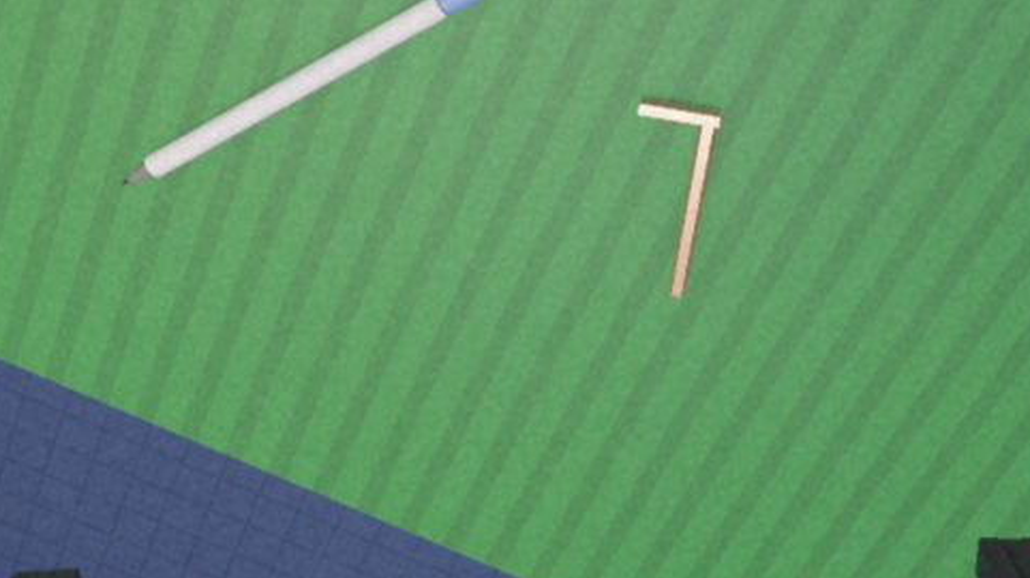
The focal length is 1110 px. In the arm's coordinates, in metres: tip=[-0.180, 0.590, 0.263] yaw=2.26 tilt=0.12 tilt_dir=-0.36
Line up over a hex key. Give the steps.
Hex key: pixel (694, 180)
Going straight down, the gripper lands at: (640, 67)
Offset right in the picture ≈ 0.016 m
Offset up in the picture ≈ -0.033 m
Picture right, in the arm's axes = (cos(yaw), sin(yaw)) = (cos(2.26), sin(2.26)) = (-0.636, 0.772)
Picture up, in the arm's axes = (-sin(yaw), cos(yaw)) = (-0.772, -0.636)
Move = offset right * picture right + offset up * picture up = 0.016 * (-0.636, 0.772) + (-0.033) * (-0.772, -0.636) = (0.015, 0.033) m
Target = tip + move = (-0.180, 0.590) + (0.015, 0.033) = (-0.165, 0.623) m
Length of the move = sqrt(0.015^2 + 0.033^2) = 0.036 m
Lined up to begin with (within 0.02 m)? 0.036 >= 0.02, so no
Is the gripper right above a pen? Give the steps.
Pen: pixel (311, 78)
Going straight down, the gripper lands at: (640, 67)
Offset right in the picture ≈ -0.094 m
Offset up in the picture ≈ -0.002 m
Picture right, in the arm's axes = (cos(yaw), sin(yaw)) = (cos(2.26), sin(2.26)) = (-0.636, 0.772)
Picture up, in the arm's axes = (-sin(yaw), cos(yaw)) = (-0.772, -0.636)
Move = offset right * picture right + offset up * picture up = -0.094 * (-0.636, 0.772) + (-0.002) * (-0.772, -0.636) = (0.061, -0.071) m
Target = tip + move = (-0.180, 0.590) + (0.061, -0.071) = (-0.119, 0.519) m
Length of the move = sqrt(0.061^2 + (-0.071)^2) = 0.094 m
Lined up (within 0.02 m)? 0.094 >= 0.02, so no
